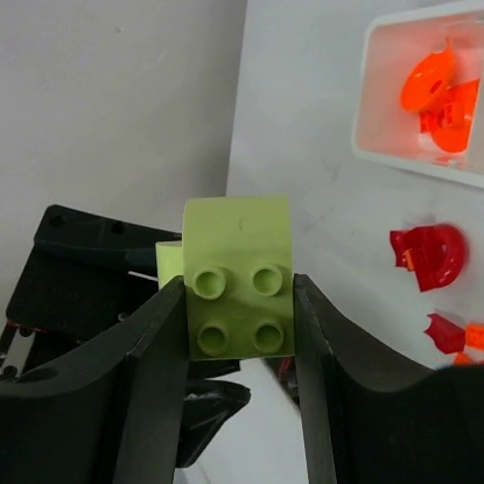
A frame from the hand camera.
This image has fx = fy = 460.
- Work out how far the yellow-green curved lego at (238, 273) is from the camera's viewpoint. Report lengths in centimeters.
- Approx. 13.6 centimeters.
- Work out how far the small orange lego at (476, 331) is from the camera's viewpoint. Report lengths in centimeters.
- Approx. 32.3 centimeters.
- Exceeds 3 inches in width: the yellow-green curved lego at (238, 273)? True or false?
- False.
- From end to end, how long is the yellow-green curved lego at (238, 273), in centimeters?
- Approx. 4.8 centimeters.
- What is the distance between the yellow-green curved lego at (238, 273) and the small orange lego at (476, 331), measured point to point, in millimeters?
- Approx. 253 millimeters.
